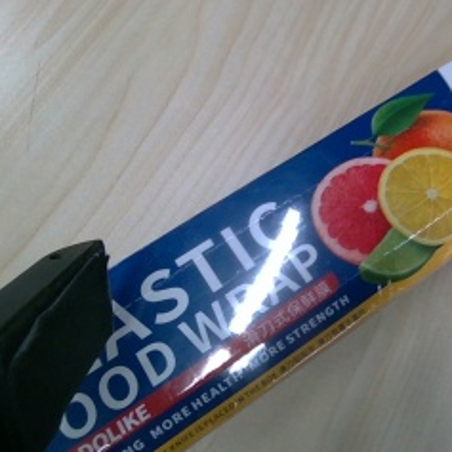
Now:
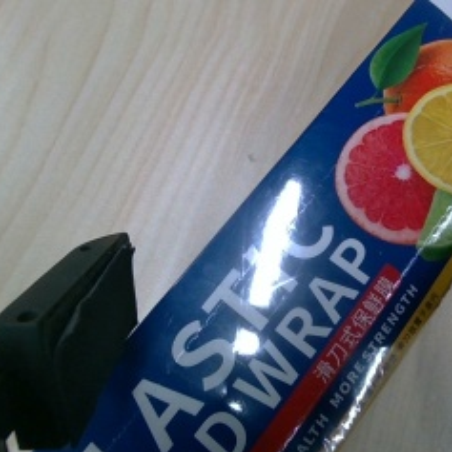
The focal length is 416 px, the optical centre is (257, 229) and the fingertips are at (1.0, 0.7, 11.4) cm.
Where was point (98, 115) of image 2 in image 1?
[166, 150]
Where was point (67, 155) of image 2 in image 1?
[135, 182]
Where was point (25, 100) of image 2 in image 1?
[105, 127]
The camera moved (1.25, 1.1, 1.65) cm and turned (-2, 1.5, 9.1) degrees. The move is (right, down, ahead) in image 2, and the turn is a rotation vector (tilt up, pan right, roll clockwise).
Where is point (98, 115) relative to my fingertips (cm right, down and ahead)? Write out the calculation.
Match in image 1: (166, 150)
Lens distortion: small
With the camera's turn undone = (166, 150) rotated by (2, -1.5, -9.1) degrees = (141, 151)
Disparity in x = 141 − 98 = 43 px
Pixels from centre = 141 − 257 = -116 px
Depth = (focal length × move right − pixels from centre × move ahead) ÷ disparity = (416 × 1.25 − (-116) × 1.65) ÷ 43 = (520 − (-191.4)) ÷ 43 = 711.4 ÷ 43 = 16.5 cm
Right of the camera = (x − centre x) × depth ÷ focal length = (98 − 257) × 16.5 ÷ 416 = -6.3 cm
Down from the camera = (y − centre y) × depth ÷ focal length = (115 − 229) × 16.5 ÷ 416 = -4.5 cm
From the fingertips = (right, down, depth) − fingertips = (-6.3, -4.5, 16.5) − (1.0, 0.7, 11.4) = (-7.3, -5.2, 5.1) cm
Between the fingers? no
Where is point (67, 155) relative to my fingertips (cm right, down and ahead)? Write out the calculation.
Match in image 1: (135, 182)
Lens distortion: small
With the camera's turn undone = (135, 182) rotated by (2, -1.5, -9.1) degrees = (115, 188)
Disparity in x = 115 − 67 = 48 px
Pixels from centre = 115 − 257 = -142 px
Depth = (focal length × move right − pixels from centre × move ahead) ÷ disparity = (416 × 1.25 − (-142) × 1.65) ÷ 48 = (520 − (-234.3)) ÷ 48 = 754.3 ÷ 48 = 15.7 cm
Right of the camera = (x − centre x) × depth ÷ focal length = (67 − 257) × 15.7 ÷ 416 = -7.2 cm
Down from the camera = (y − centre y) × depth ÷ focal length = (155 − 229) × 15.7 ÷ 416 = -2.8 cm
From the fingertips = (right, down, depth) − fingertips = (-7.2, -2.8, 15.7) − (1.0, 0.7, 11.4) = (-8.2, -3.5, 4.3) cm
Between the fingers? no
